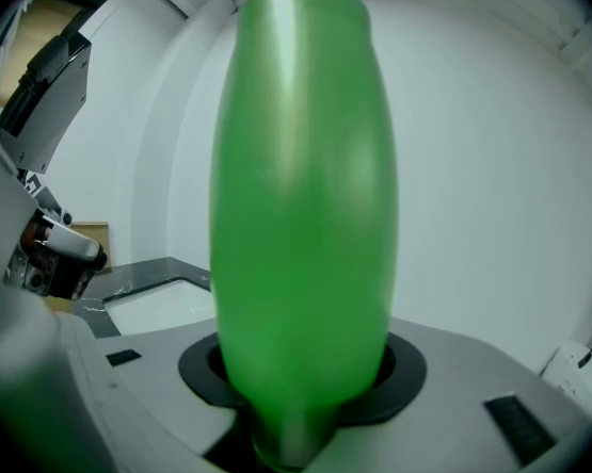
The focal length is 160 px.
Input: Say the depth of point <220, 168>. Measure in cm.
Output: 4.7 cm
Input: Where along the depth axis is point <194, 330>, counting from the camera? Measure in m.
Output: 0.310 m
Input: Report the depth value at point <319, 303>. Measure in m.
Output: 0.041 m
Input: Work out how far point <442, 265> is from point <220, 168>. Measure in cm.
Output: 56.1 cm
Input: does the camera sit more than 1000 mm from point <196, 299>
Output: no
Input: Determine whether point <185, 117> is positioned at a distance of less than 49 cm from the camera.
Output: no
